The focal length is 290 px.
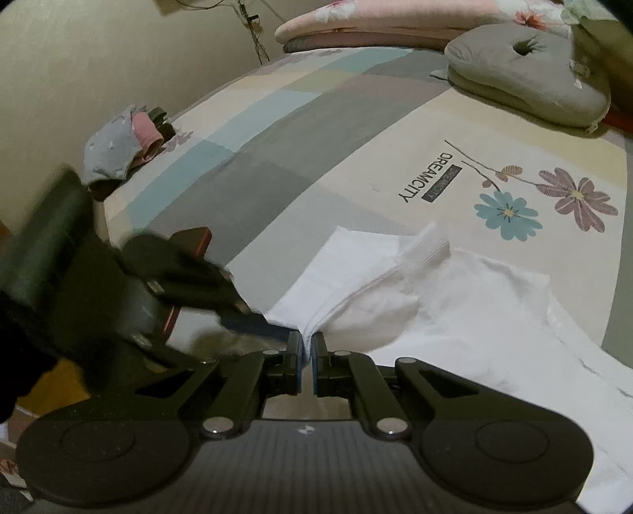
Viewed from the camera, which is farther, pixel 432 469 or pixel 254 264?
pixel 254 264

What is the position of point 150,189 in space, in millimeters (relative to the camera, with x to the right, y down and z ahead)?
(-330, -175, 548)

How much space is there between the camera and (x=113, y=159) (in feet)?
2.087

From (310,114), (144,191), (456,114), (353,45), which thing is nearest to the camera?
(456,114)

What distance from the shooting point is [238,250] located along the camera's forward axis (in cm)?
32.4

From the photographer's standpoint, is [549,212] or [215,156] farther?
[215,156]

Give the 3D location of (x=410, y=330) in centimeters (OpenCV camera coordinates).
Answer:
(6.8, 3.9, 18.2)

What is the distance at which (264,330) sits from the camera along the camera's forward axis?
21.4cm

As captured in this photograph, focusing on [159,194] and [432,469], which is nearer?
[432,469]

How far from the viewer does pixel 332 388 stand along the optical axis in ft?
0.305

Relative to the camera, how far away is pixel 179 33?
1.086 m

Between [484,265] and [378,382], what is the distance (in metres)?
0.179

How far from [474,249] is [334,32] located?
0.998m

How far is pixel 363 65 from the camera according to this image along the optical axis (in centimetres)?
60.9

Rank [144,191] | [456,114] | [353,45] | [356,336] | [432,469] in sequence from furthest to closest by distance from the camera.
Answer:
[353,45] > [144,191] > [456,114] > [356,336] > [432,469]

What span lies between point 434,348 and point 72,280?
0.237 meters

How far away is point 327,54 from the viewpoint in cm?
78.5

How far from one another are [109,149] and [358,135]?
2.228 ft

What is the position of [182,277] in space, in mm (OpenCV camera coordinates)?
(-91, 5, 205)

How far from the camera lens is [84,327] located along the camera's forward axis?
0.466 feet

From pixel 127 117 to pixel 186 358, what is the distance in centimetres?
82.9

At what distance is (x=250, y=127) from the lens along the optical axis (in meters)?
0.549

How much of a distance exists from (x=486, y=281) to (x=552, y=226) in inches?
4.33
